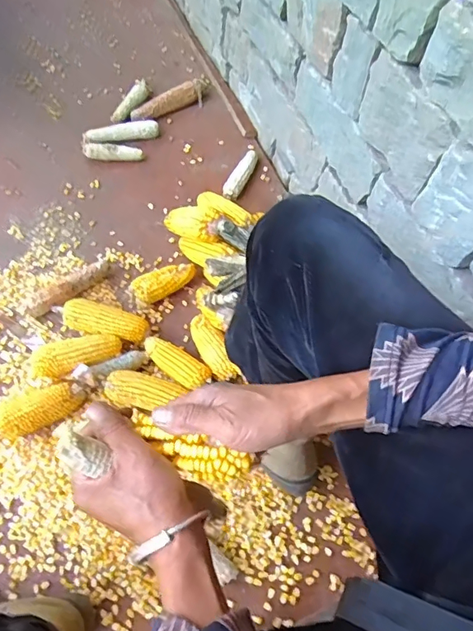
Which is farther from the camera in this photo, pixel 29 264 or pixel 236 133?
pixel 236 133

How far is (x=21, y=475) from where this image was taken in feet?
2.51

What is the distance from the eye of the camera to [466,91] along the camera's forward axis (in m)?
0.55

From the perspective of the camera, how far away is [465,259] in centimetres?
64.5

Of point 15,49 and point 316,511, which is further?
point 15,49

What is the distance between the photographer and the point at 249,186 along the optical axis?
107.5cm

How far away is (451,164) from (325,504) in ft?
1.78

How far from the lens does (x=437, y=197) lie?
65.3 cm

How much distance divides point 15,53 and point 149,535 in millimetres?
1305

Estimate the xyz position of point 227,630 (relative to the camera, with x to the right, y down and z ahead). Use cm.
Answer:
(-0.5, 18.8, 28.6)

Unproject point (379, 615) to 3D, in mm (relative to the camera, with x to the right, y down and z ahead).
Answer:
(91, 192, 305)

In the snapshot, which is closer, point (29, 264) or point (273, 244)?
point (273, 244)

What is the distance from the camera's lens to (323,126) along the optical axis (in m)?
0.88

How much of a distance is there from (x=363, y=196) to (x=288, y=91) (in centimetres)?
29.4

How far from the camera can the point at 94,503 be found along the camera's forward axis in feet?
1.10

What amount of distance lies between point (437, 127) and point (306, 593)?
0.69m

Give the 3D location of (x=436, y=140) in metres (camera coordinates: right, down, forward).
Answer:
(0.261, -0.229, 0.624)

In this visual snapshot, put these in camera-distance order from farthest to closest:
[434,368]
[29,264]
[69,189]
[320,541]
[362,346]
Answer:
[69,189]
[29,264]
[320,541]
[362,346]
[434,368]

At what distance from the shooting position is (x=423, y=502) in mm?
373

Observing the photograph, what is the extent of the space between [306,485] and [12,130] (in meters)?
1.02

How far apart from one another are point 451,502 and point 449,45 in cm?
48.3

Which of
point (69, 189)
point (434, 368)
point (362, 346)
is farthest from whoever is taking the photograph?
point (69, 189)

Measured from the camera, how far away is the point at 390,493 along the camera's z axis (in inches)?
15.55
